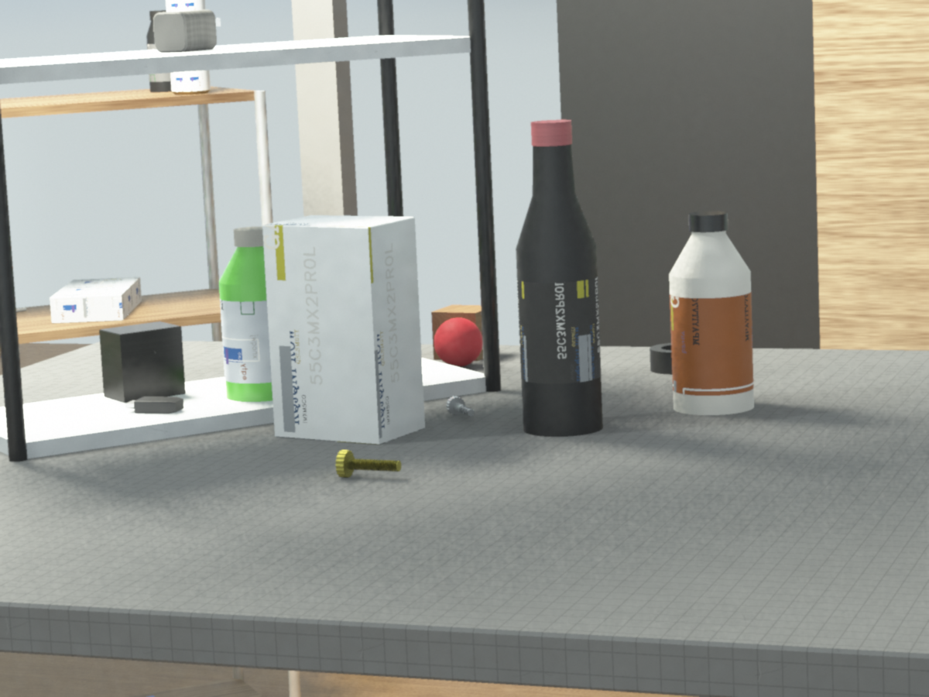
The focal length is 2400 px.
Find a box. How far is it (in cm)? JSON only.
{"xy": [344, 327], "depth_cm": 177.6}
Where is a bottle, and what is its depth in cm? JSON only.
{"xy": [711, 322], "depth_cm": 182.1}
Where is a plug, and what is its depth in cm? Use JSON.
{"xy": [185, 31], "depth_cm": 186.8}
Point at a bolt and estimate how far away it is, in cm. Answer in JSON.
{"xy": [458, 406], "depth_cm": 186.7}
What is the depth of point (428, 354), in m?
2.177
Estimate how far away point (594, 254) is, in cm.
177.5
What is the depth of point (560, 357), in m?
1.767
